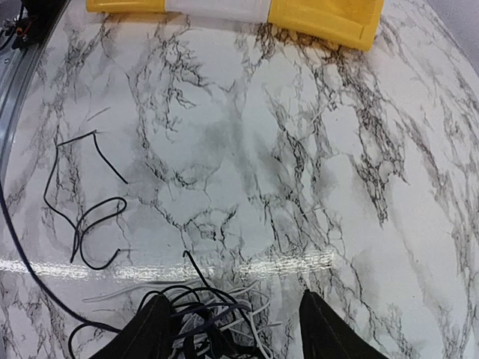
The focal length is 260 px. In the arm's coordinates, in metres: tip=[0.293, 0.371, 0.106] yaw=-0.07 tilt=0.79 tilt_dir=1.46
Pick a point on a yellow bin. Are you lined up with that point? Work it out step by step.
Yellow bin: at (348, 22)
Going straight down, the gripper lands at: (229, 287)
Gap right in the picture ≈ 0.130 m
Gap up in the picture ≈ 0.252 m
Picture right, in the arm's axes = (cos(yaw), sin(yaw)) = (cos(-0.07), sin(-0.07)) = (0.998, -0.070)
Picture up, in the arm's axes = (-sin(yaw), cos(yaw)) = (0.070, 0.998)
Move = gap right · picture right + gap up · picture up = 0.130 · (0.998, -0.070) + 0.252 · (0.070, 0.998) = (0.147, 0.242) m
Goal = tip + move = (0.293, 0.371) + (0.147, 0.242) = (0.440, 0.613) m
Distance to move = √(0.147² + 0.242²) = 0.283 m
Lined up (within 0.02 m)? 0.283 ≥ 0.02, so no
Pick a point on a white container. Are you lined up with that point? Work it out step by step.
White container: at (243, 10)
Going straight down, the gripper lands at: (229, 287)
Gap right in the picture ≈ 0.015 m
Gap up in the picture ≈ 0.269 m
Picture right, in the arm's axes = (cos(yaw), sin(yaw)) = (cos(-0.07), sin(-0.07)) = (0.998, -0.070)
Picture up, in the arm's axes = (-sin(yaw), cos(yaw)) = (0.070, 0.998)
Move = gap right · picture right + gap up · picture up = 0.015 · (0.998, -0.070) + 0.269 · (0.070, 0.998) = (0.034, 0.267) m
Goal = tip + move = (0.293, 0.371) + (0.034, 0.267) = (0.327, 0.638) m
Distance to move = √(0.034² + 0.267²) = 0.269 m
Lined up (within 0.02 m)? 0.269 ≥ 0.02, so no
